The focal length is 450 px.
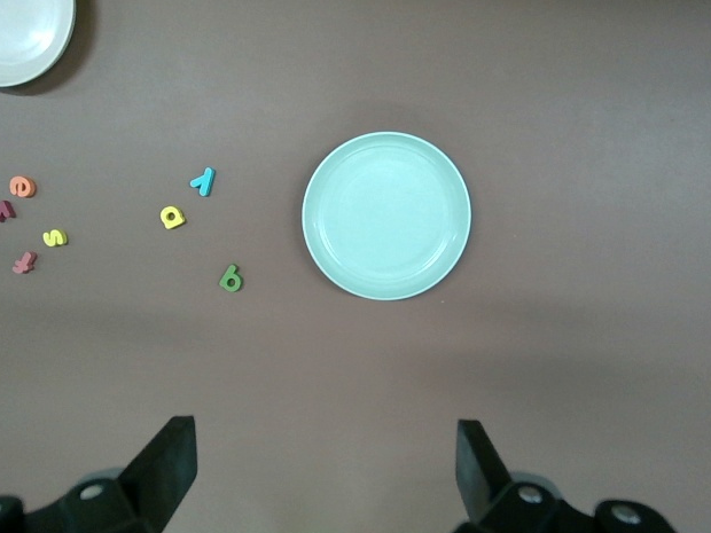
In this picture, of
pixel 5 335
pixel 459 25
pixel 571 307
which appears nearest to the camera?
pixel 459 25

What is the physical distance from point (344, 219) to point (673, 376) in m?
0.47

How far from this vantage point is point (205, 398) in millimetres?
600

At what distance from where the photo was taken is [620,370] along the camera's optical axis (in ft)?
1.87

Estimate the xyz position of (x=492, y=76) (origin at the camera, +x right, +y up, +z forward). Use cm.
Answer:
(16.0, 22.2, 51.4)

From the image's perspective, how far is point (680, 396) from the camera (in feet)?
1.87

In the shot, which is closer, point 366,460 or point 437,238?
point 437,238

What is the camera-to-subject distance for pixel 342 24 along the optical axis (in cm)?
51.0

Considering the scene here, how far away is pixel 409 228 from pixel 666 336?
1.177 feet

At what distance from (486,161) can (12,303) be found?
25.18 inches

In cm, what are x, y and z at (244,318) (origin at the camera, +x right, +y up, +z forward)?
(-14.4, -6.7, 57.8)

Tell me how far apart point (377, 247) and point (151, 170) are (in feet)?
0.97

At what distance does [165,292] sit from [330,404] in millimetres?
261

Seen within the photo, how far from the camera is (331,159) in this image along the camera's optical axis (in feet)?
1.69

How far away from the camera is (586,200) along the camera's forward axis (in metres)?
0.53

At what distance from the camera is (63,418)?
2.014ft

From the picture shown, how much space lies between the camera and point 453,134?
52.7 centimetres

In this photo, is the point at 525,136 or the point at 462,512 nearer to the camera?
the point at 525,136

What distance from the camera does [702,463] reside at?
1.913ft

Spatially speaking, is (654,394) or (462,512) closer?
(654,394)

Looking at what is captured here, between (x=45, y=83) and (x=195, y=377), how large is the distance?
1.340 feet

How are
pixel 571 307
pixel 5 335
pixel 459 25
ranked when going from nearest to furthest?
pixel 459 25 < pixel 571 307 < pixel 5 335

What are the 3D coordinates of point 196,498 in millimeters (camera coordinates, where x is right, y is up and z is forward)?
(-226, -330, 627)
